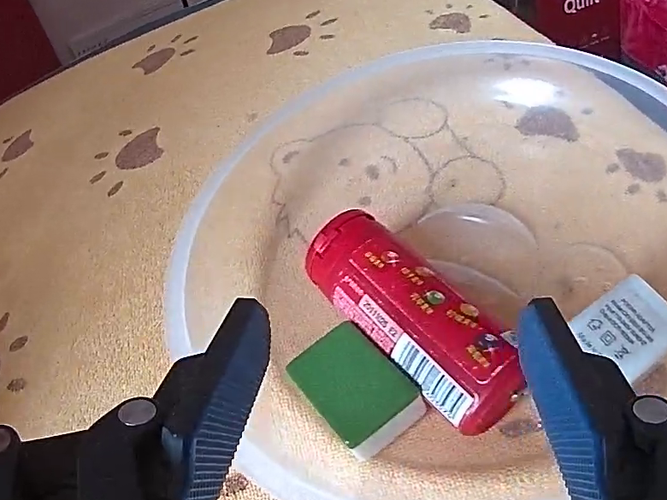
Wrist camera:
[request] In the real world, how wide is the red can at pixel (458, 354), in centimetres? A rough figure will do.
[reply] 3
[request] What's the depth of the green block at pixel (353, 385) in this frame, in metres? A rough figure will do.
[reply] 0.16
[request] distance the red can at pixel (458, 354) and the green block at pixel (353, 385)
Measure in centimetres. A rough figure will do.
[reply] 4
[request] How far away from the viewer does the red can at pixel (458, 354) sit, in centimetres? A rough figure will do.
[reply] 15
